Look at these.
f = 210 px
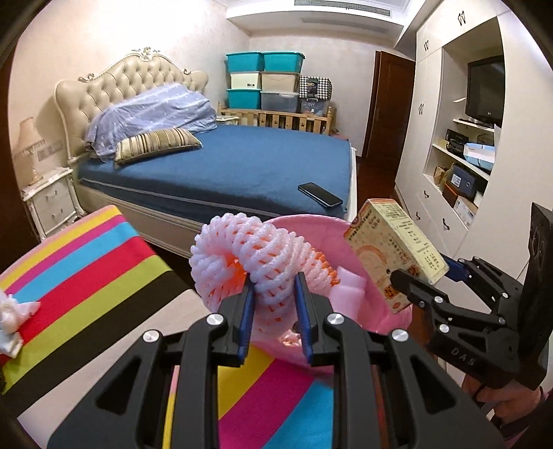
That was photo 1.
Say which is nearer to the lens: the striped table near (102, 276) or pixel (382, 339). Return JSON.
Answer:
{"value": "pixel (382, 339)"}
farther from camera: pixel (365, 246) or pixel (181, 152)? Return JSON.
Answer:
{"value": "pixel (181, 152)"}
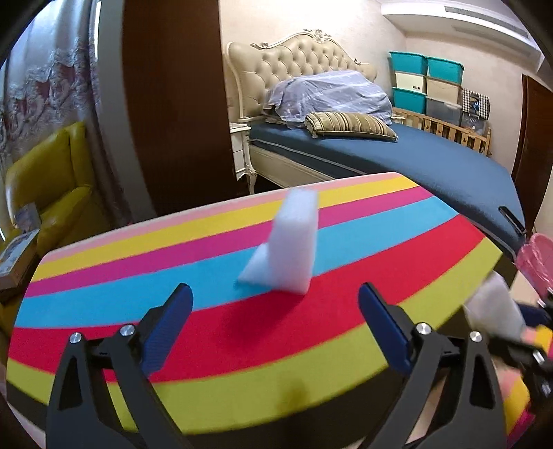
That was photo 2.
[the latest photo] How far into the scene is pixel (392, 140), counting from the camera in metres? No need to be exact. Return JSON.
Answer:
{"value_m": 1.1}
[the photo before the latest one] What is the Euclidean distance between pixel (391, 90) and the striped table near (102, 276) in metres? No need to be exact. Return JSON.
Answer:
{"value_m": 3.9}
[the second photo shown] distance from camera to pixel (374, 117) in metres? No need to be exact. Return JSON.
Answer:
{"value_m": 1.1}
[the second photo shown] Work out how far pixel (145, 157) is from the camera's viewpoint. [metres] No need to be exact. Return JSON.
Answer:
{"value_m": 0.5}
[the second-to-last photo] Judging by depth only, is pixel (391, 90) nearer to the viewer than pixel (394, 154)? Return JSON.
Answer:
{"value": true}
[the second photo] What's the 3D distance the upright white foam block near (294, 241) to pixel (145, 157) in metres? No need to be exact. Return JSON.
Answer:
{"value_m": 0.5}
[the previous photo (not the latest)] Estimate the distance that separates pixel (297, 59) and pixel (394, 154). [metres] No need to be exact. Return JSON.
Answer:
{"value_m": 2.2}
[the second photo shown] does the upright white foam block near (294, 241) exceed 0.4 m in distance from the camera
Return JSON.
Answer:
{"value": false}
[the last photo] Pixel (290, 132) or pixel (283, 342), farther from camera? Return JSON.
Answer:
{"value": "pixel (290, 132)"}
